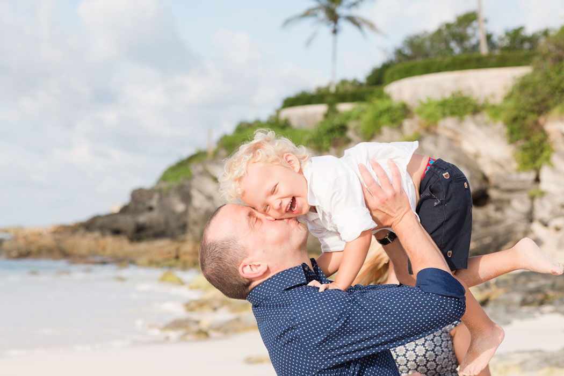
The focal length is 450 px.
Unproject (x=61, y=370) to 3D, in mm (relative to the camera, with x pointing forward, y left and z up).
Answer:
(6105, 2964, -2452)

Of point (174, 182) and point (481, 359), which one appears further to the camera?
point (174, 182)

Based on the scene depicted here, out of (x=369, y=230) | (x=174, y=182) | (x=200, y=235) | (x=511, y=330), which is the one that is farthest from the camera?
(x=174, y=182)

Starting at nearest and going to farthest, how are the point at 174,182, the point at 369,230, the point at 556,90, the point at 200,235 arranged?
1. the point at 369,230
2. the point at 556,90
3. the point at 200,235
4. the point at 174,182

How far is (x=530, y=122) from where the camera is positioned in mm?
14320

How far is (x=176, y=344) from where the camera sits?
743 cm

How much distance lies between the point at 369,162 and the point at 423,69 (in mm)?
18243

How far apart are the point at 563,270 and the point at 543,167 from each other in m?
12.9

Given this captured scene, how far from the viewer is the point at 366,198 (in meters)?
2.49

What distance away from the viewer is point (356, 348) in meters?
1.90

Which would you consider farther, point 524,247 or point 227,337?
point 227,337

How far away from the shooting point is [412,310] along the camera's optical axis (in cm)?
184

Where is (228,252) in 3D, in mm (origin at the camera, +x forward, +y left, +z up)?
(2154, 256, -307)

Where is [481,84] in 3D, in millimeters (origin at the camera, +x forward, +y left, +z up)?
(17594, -7710, 4026)

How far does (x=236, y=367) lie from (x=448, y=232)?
13.0 ft

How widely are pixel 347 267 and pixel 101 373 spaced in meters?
4.93

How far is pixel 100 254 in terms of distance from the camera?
24.5 meters

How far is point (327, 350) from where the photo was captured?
1896mm

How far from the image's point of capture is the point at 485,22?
30.6m

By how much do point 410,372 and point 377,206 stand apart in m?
1.24

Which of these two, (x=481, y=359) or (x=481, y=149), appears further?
(x=481, y=149)

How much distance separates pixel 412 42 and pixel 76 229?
87.2ft

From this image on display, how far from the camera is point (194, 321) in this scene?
9.05m
